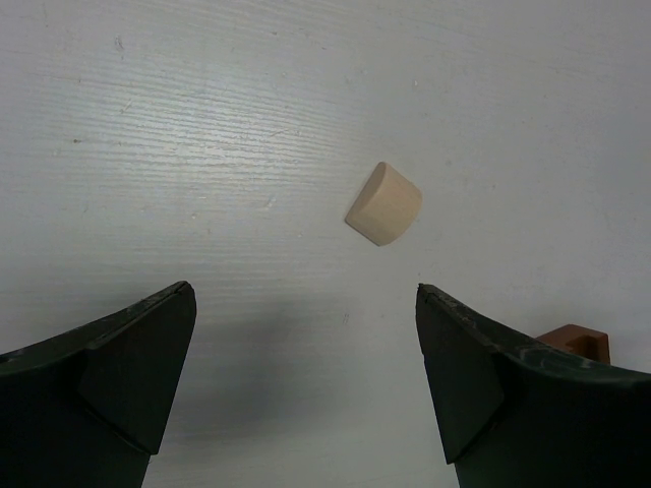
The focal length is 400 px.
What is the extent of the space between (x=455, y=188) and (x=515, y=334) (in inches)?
7.36

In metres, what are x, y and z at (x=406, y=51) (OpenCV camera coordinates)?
(0.055, -0.122, 0.246)

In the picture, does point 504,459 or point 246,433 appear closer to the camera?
point 504,459

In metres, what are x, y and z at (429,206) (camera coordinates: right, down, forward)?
(0.073, -0.027, 0.260)

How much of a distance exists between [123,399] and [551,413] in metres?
0.09

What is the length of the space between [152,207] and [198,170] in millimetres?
31

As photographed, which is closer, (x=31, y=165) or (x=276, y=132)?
(x=31, y=165)

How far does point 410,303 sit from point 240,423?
0.13 metres

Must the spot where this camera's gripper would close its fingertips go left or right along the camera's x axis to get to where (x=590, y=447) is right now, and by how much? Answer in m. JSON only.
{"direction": "right", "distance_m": 0.045}

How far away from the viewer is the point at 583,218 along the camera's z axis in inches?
12.10

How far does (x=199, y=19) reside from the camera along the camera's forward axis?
0.674 feet

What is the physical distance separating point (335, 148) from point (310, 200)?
1.35 inches

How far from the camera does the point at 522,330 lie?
295mm

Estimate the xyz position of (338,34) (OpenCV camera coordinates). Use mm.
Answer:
(12, -124, 231)

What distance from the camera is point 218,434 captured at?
22.6 cm

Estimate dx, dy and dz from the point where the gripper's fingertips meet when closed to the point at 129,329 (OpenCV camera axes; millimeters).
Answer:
(-41, 4, -51)

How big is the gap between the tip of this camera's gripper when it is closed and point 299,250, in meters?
0.09

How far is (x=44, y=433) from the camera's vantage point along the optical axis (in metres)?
0.07

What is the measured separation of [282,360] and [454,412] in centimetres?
14.3

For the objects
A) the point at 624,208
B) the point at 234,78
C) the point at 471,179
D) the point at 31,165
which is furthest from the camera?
the point at 624,208

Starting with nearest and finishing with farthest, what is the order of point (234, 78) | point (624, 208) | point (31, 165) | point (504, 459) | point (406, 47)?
1. point (504, 459)
2. point (31, 165)
3. point (234, 78)
4. point (406, 47)
5. point (624, 208)

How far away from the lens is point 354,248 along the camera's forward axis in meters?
0.24

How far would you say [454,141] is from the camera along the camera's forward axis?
0.861 ft

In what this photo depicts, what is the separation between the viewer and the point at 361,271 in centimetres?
24.8

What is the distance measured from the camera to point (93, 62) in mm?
191

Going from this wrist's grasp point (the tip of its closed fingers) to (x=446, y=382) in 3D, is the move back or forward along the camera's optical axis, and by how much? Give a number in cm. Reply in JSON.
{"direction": "back", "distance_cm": 3.6}

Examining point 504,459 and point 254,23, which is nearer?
point 504,459
